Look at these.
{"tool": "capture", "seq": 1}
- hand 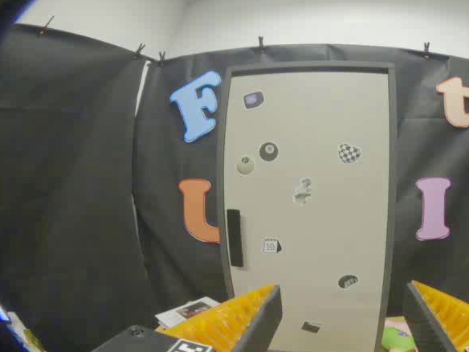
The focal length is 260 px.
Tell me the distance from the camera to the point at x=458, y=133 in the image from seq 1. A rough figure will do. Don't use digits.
eighty-one centimetres

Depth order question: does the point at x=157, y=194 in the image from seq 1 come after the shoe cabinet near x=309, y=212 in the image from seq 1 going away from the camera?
yes

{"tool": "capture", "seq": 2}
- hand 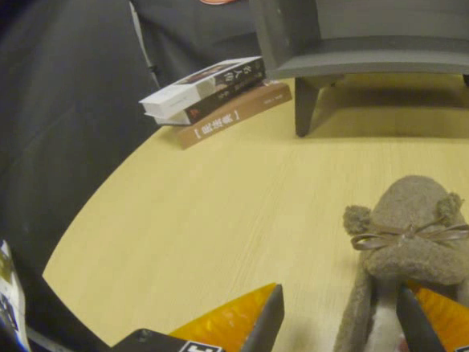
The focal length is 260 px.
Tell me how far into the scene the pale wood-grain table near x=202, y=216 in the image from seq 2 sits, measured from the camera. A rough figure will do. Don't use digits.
thirty-two centimetres

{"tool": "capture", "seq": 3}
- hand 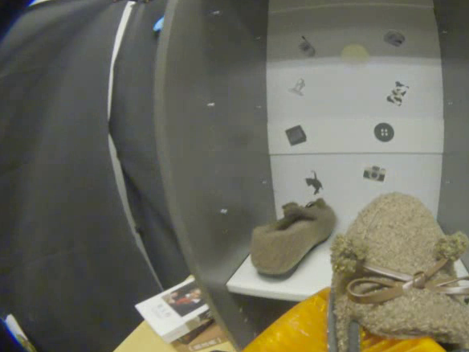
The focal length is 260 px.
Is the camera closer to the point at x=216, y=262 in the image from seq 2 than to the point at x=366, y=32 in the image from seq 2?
yes

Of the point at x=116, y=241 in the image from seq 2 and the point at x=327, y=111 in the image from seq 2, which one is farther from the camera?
the point at x=327, y=111 in the image from seq 2

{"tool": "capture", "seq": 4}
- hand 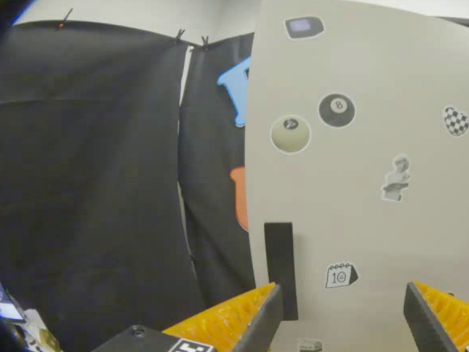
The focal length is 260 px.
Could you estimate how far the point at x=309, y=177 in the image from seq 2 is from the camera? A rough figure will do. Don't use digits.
thirty-one centimetres

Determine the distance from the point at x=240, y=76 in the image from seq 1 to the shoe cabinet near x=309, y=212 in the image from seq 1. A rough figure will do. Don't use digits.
forty centimetres

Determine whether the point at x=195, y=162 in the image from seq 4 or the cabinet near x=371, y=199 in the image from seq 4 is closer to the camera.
the cabinet near x=371, y=199 in the image from seq 4

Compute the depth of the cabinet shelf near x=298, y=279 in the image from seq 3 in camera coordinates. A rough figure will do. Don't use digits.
thirty-four centimetres

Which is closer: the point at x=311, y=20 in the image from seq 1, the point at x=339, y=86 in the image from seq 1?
the point at x=339, y=86 in the image from seq 1

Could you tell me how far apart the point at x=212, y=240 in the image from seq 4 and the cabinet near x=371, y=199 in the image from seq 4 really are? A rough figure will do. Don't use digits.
ninety-five centimetres

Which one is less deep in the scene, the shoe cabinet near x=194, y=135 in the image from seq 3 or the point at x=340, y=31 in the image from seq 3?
the shoe cabinet near x=194, y=135 in the image from seq 3

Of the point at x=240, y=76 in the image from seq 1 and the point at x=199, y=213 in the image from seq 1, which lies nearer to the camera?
the point at x=240, y=76 in the image from seq 1

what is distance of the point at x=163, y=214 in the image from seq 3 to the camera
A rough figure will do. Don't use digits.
ninety-seven centimetres

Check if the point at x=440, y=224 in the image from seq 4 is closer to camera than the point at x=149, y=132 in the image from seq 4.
yes

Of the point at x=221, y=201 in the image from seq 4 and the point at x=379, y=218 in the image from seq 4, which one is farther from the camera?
the point at x=221, y=201 in the image from seq 4

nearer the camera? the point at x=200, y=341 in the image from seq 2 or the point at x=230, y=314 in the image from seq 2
the point at x=200, y=341 in the image from seq 2

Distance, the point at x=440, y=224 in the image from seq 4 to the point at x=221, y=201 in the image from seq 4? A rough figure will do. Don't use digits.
ninety-two centimetres

